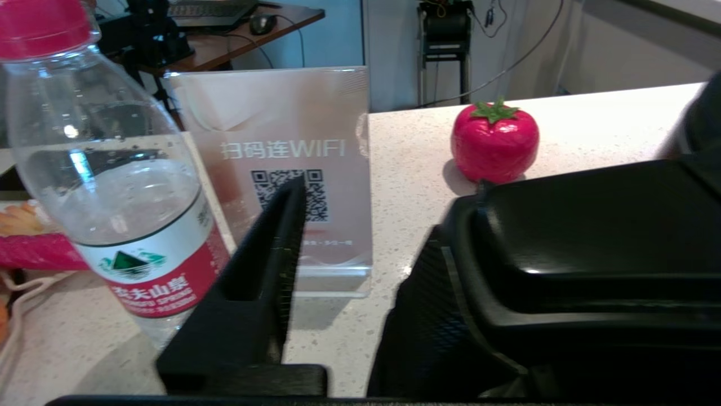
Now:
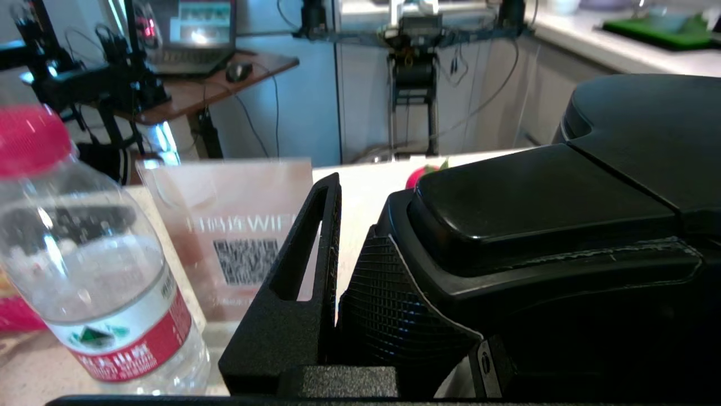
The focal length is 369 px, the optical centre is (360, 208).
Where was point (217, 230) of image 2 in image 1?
[255, 155]
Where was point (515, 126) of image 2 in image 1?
[554, 83]
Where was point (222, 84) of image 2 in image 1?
[246, 36]
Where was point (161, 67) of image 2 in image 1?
[183, 21]
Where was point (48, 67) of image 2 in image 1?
hidden
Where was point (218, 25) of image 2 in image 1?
out of view
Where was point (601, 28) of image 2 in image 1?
out of view
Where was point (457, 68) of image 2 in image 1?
[493, 19]
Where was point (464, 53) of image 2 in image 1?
[502, 1]
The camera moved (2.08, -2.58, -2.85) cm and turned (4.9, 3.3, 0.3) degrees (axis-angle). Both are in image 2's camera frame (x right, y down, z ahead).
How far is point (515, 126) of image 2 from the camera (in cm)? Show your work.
Same point in image 1: (554, 83)
Lens distortion: small
Without the rotation = (554, 83) rotated by (-4.9, -3.3, -0.3) degrees = (523, 119)
Parallax in x = 523 - 515 = 8 px, too small to triangulate
Depth ≈ 147.6 cm
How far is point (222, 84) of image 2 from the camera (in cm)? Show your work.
Same point in image 1: (246, 36)
Lens distortion: small
Without the rotation = (246, 36) rotated by (-4.9, -3.3, -0.3) degrees = (226, 71)
Parallax in y = 71 - 84 = -13 px
Pixels from centre = 71 - 208 = -137 px
Depth = (focal length × move down - pixels from centre × move ahead) / parallax = (369 × (-2.58) - (-137) × (-2.85)) / (-13) = (-952.02 - 390.45) / (-13) = -1342.47 / (-13) = 103.3 cm
